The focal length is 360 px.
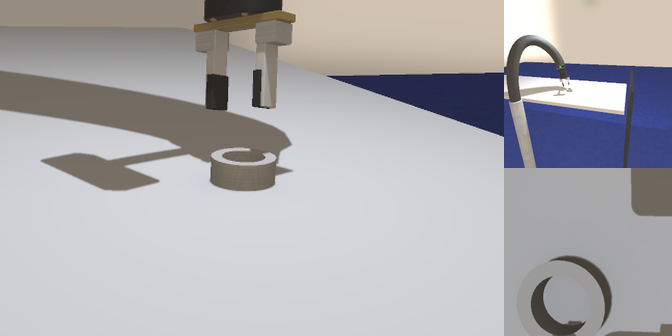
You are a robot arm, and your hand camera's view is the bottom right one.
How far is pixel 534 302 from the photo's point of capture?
0.198m

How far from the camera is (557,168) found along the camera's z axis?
0.203 meters

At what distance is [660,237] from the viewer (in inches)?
7.59

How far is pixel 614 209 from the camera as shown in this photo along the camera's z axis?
0.647 feet
